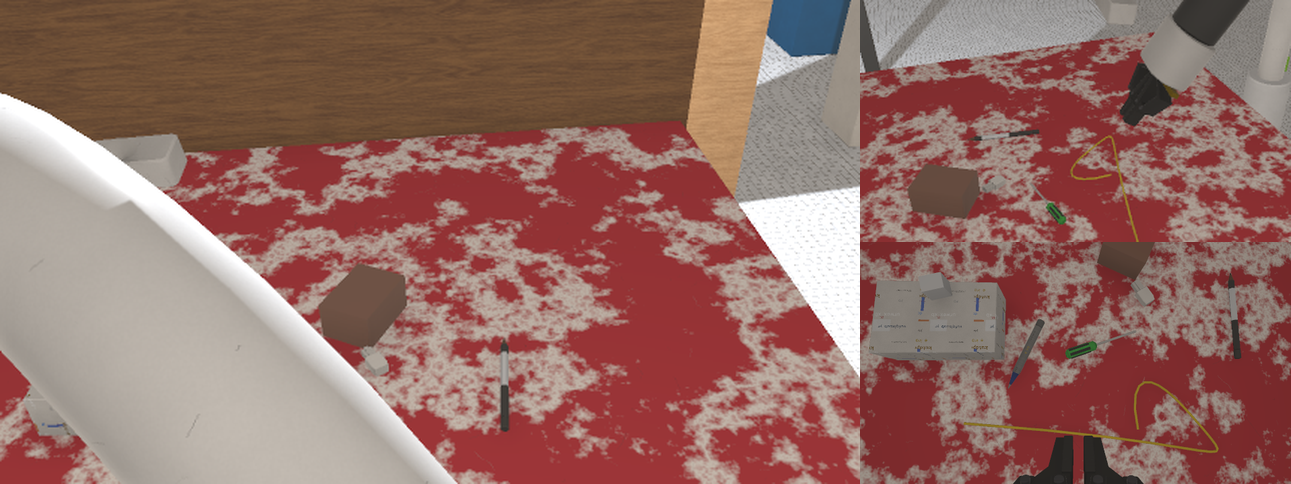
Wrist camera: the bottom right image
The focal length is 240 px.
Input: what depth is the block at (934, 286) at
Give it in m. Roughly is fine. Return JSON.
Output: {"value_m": 0.25}
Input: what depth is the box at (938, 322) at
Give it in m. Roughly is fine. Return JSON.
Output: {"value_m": 0.26}
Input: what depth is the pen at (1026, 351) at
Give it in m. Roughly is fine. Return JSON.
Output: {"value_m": 0.30}
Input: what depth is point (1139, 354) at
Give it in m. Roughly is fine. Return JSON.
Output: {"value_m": 0.33}
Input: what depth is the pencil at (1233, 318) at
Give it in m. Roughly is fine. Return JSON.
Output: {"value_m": 0.34}
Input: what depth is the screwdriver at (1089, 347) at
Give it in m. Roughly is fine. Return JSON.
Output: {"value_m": 0.31}
